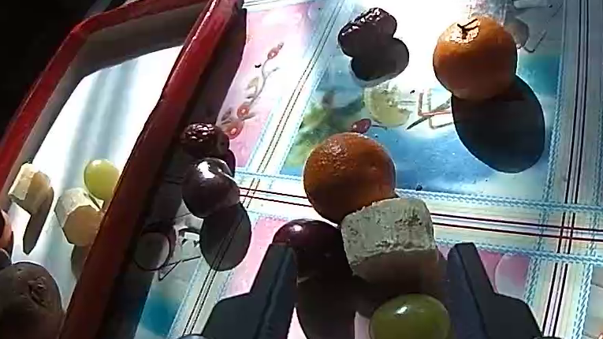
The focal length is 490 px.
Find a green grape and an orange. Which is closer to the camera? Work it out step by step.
Green grape: at (411, 326), depth ≈ 14.3 cm
Orange: at (349, 169), depth ≈ 17.6 cm
Comparison: 14.3 < 17.6
Closer to the camera: green grape
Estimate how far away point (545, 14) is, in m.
0.226
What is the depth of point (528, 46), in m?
0.218
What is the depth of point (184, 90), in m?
0.272
